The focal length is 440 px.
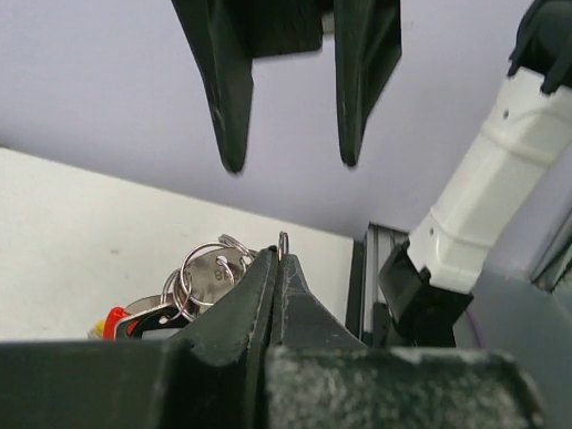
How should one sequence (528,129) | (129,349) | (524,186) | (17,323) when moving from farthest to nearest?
1. (17,323)
2. (524,186)
3. (528,129)
4. (129,349)

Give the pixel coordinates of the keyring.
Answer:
[207,264]

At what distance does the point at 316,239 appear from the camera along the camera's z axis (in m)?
0.69

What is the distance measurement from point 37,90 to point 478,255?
29.33 inches

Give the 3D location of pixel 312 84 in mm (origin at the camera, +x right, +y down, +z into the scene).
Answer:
(40, -196, 658)

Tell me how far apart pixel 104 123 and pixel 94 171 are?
9.9 centimetres

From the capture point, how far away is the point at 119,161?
30.88 inches

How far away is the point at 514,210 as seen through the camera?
36.7cm

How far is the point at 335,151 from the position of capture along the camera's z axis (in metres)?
0.70

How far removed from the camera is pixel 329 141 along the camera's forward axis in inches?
27.35

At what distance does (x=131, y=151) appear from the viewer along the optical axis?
0.77 meters

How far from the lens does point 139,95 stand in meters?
0.72

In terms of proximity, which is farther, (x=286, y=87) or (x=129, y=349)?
(x=286, y=87)

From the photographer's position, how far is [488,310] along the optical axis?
61.8cm

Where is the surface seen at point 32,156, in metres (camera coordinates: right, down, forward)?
(-0.436, -0.099, 0.751)

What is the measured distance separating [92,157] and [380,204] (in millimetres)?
520

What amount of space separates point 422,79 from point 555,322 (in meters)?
0.40

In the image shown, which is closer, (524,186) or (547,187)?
(524,186)
